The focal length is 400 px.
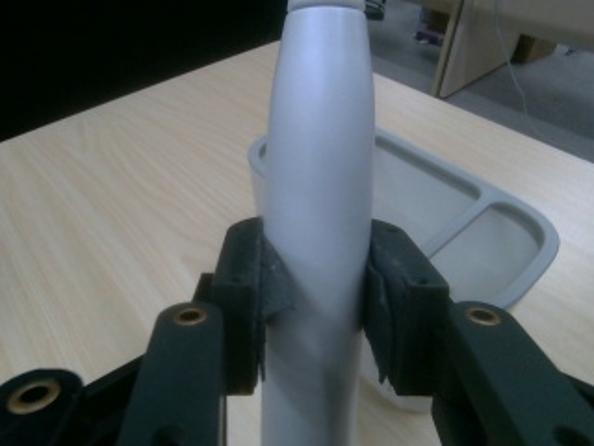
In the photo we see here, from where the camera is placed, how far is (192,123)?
45.4cm

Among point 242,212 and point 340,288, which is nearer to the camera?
point 340,288

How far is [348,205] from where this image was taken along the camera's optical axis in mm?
88

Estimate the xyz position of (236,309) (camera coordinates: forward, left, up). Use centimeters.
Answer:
(7.2, 1.1, -1.5)

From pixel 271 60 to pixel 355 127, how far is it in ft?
1.729

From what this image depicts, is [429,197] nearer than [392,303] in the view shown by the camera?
No

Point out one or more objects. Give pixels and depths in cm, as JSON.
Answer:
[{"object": "thick white handle", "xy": [318, 186], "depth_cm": 8.7}, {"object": "grey box", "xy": [483, 218], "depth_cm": 19.8}]

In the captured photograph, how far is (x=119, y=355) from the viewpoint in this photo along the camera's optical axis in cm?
25.7

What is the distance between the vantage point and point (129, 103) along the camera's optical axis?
1.594 ft

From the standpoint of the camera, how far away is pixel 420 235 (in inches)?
9.65

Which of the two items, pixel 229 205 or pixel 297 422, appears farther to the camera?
pixel 229 205

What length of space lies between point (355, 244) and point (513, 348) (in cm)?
3.7

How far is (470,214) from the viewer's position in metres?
0.190

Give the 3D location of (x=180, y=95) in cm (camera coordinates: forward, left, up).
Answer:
(50.0, 14.6, 16.0)

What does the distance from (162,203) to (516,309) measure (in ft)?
0.964

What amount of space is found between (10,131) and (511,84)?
216.6 centimetres

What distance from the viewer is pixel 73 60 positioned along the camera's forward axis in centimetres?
59.0

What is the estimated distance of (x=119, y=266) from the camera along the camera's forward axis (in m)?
0.308
